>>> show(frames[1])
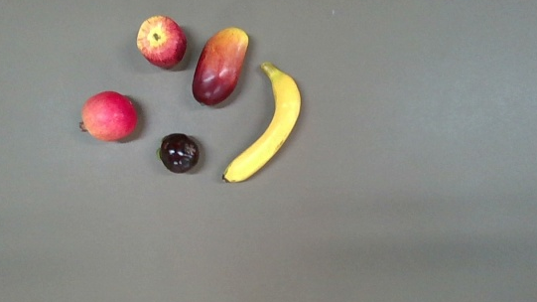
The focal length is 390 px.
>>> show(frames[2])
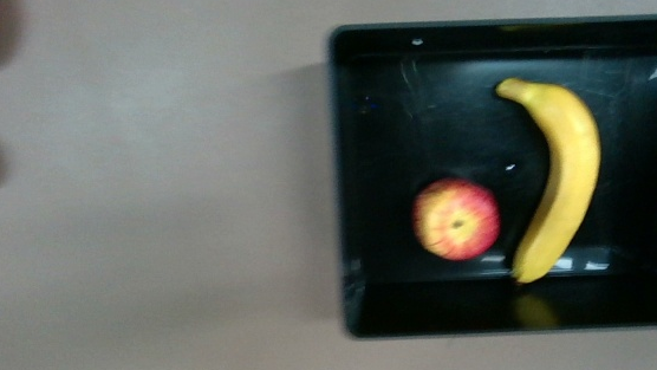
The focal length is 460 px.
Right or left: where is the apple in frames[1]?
left
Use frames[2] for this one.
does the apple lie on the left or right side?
right
